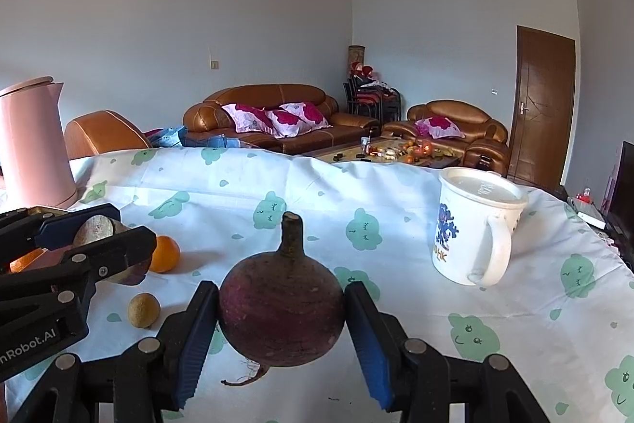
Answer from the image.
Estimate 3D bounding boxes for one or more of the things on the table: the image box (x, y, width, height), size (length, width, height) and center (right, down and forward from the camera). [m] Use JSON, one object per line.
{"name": "small brown round fruit", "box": [127, 293, 34, 35], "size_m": [0.026, 0.018, 0.023], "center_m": [-0.130, 0.080, 0.189]}

